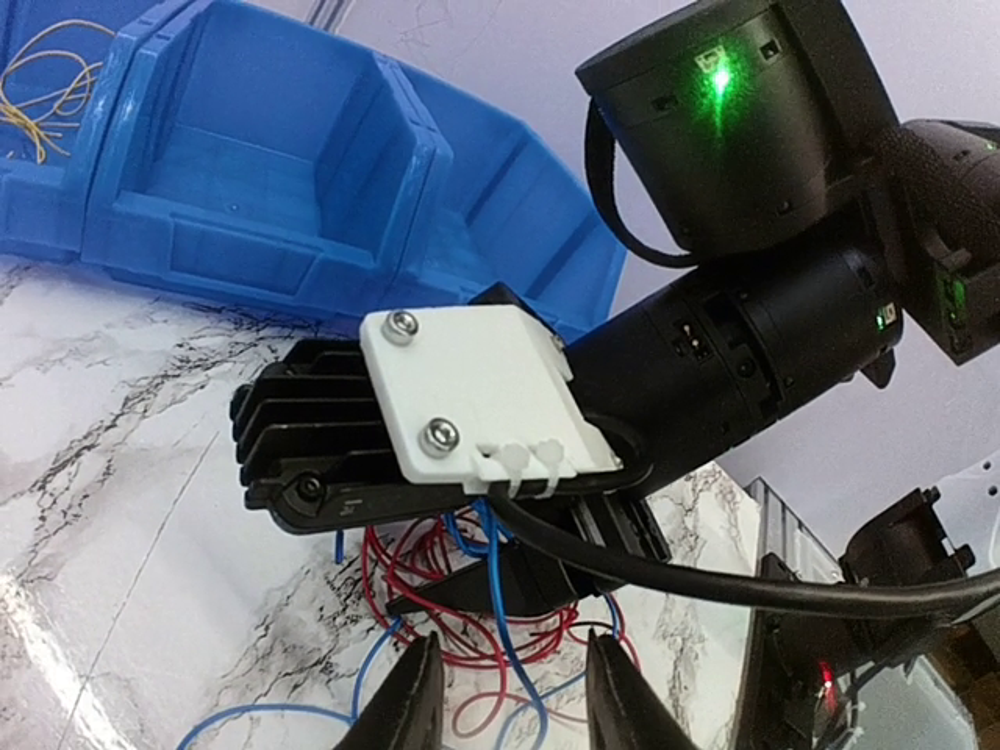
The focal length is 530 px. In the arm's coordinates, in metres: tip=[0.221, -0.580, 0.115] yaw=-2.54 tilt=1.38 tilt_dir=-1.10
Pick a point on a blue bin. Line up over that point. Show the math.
Blue bin: pixel (272, 172)
Spot straight below the gripper: (346, 740)
Gap right in the picture ≈ -0.158 m
Gap up in the picture ≈ 0.342 m
Picture right, in the arm's axes = (cos(yaw), sin(yaw)) = (cos(-2.54), sin(-2.54)) = (-0.824, -0.566)
Picture up, in the arm's axes = (-sin(yaw), cos(yaw)) = (0.566, -0.824)
Move = gap right × picture right + gap up × picture up = -0.158 × (-0.824, -0.566) + 0.342 × (0.566, -0.824) = (0.324, -0.192) m
New position = tip + move = (0.221, -0.580) + (0.324, -0.192) = (0.545, -0.772) m
Length of the move = √(0.324² + (-0.192)²) = 0.377 m
Already lined up (within 0.02 m)? 0.377 ≥ 0.02, so no
